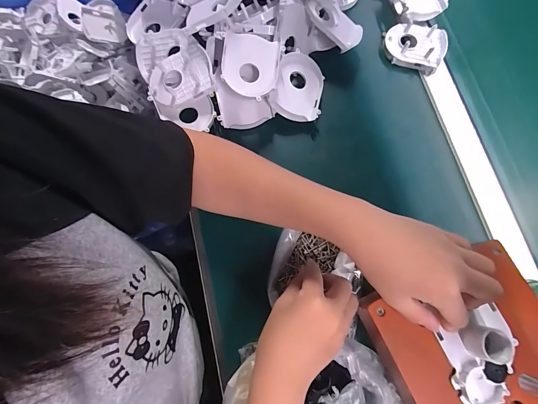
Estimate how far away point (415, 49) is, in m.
0.41
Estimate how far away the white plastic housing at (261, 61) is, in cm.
35.5
